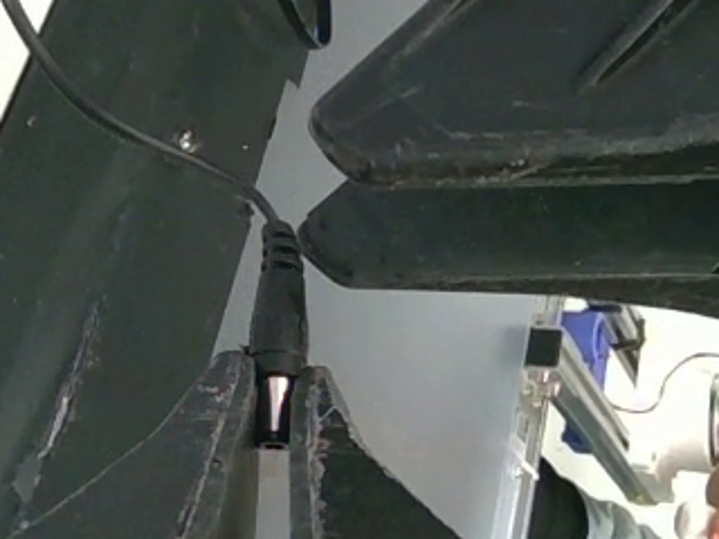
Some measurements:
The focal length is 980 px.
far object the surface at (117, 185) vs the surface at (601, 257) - the surface at (117, 185)
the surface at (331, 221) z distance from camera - 0.153 meters
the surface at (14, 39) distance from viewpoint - 0.303 meters
